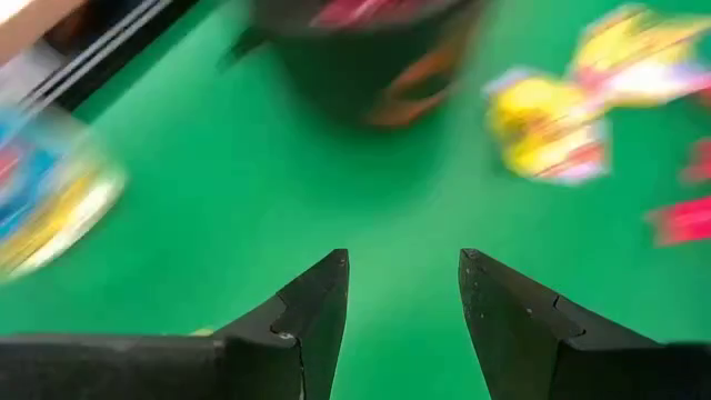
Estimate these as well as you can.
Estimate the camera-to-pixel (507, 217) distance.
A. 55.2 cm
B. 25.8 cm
B. 25.8 cm
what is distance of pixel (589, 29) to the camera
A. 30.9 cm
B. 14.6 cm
A. 30.9 cm
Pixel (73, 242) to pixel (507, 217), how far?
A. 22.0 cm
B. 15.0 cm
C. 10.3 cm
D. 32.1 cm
D. 32.1 cm
